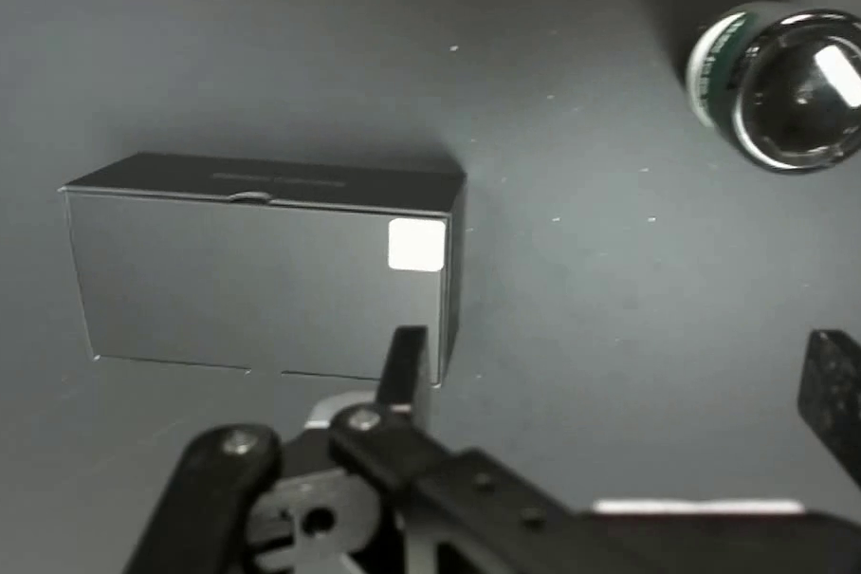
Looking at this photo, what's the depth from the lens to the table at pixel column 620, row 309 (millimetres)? Approximately 440 millimetres.
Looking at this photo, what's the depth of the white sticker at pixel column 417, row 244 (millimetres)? Approximately 350 millimetres.
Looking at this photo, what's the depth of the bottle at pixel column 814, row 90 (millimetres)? Approximately 254 millimetres.
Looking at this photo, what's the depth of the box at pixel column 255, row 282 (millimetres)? Approximately 366 millimetres.
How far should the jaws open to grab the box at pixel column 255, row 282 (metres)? Looks like 0.120 metres.
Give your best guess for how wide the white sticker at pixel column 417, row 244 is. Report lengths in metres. My estimate is 0.029 metres.
